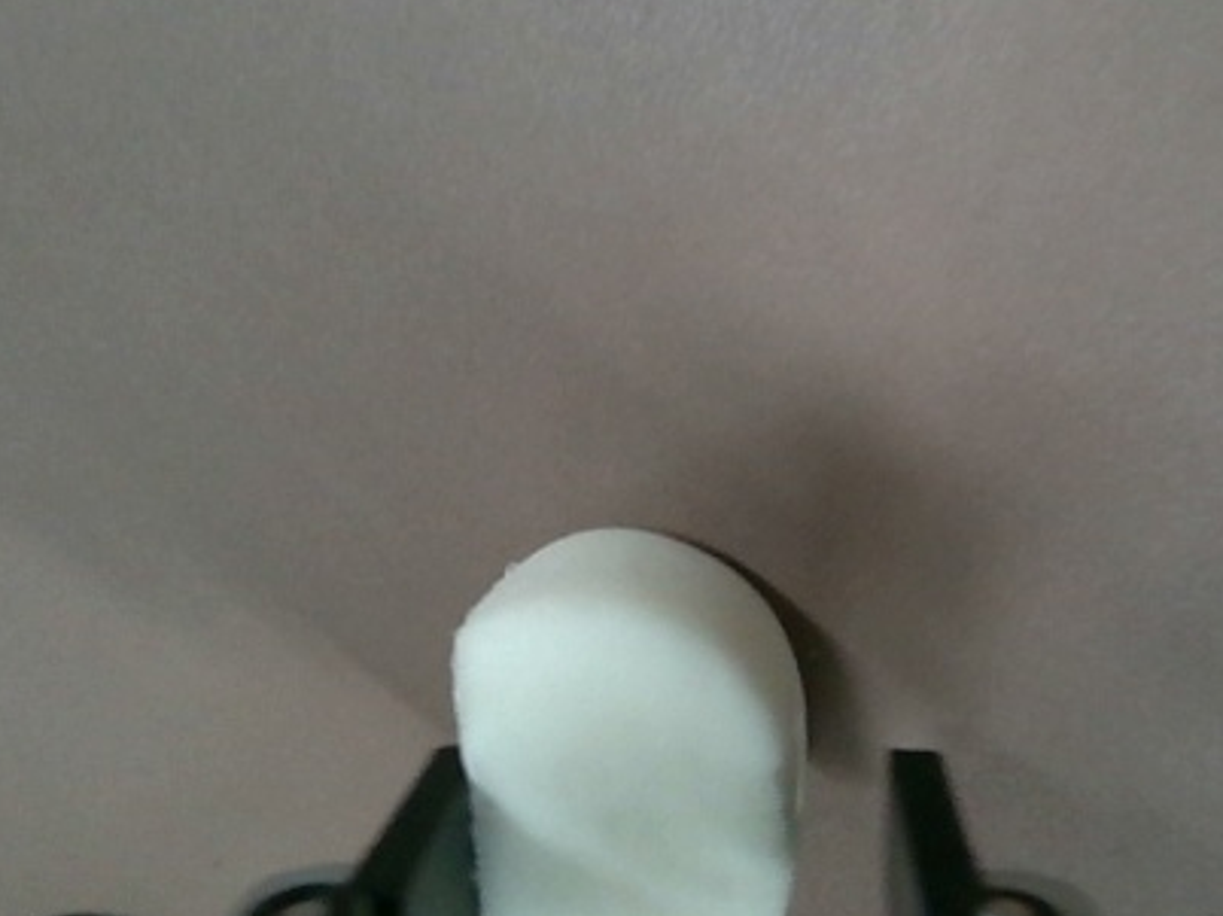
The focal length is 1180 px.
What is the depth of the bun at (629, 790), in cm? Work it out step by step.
Actual span ≈ 4.1 cm
Edge pixels: (471, 810), (801, 770)
Apparent span = √((801 − 471)² + (810 − 770)²) = 332 px
Distance = focal length × actual span / apparent span = 1180 × 4.1 / 332 = 14.6 cm
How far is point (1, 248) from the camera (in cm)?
17.8
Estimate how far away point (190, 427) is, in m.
0.179
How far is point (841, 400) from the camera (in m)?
0.163
